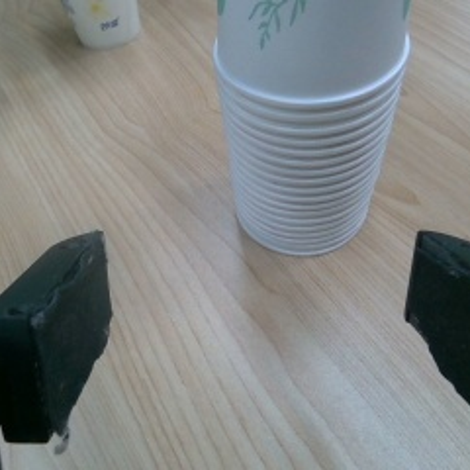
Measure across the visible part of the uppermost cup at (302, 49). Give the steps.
Real size ≈ 6.2 cm
Opposite edges: (218, 49), (402, 49)
Size in pixels = 402 - 218 = 184 px
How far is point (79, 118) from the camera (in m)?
0.302
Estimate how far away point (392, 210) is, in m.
0.228
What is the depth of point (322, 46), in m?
0.129
